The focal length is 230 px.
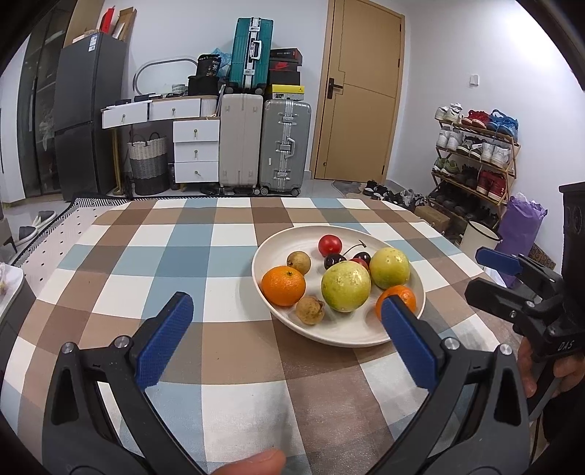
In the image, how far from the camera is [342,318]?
24.4cm

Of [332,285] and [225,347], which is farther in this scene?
[332,285]

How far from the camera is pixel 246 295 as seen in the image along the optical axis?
0.867 ft

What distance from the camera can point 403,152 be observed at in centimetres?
248.6

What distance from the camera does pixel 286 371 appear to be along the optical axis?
0.591 feet

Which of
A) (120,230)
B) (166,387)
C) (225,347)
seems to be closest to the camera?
(166,387)

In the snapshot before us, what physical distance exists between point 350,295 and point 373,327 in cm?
5.5

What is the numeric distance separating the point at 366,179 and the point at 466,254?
179.5 cm

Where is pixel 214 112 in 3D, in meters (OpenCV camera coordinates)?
(-0.575, -0.929, 1.559)

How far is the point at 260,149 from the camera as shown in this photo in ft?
5.626

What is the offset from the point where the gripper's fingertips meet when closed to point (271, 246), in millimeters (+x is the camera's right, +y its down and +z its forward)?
(-21, -11, 188)

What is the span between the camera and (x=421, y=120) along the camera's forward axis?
206.4cm

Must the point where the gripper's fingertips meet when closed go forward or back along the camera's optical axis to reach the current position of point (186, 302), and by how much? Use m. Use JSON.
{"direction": "back", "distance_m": 0.035}

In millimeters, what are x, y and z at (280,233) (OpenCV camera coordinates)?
(-9, 6, 340)

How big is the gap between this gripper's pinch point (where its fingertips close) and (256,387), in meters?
0.112

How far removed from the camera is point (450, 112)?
1338mm

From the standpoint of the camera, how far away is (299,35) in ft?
5.749

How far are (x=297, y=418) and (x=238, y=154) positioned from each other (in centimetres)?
179.7

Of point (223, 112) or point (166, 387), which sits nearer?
point (166, 387)

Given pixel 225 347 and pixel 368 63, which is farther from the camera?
pixel 368 63

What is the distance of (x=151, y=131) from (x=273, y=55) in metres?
1.303

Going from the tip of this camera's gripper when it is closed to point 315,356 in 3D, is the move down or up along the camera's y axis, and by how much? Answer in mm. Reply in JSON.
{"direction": "down", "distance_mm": 93}

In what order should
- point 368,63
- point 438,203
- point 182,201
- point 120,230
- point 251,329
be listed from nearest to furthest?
point 251,329 → point 120,230 → point 182,201 → point 438,203 → point 368,63

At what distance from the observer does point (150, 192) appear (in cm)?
176.7

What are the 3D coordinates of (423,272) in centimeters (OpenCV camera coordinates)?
(24.1, 7.6, 33.6)

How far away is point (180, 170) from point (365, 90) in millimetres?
2194

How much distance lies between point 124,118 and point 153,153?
17.74 inches
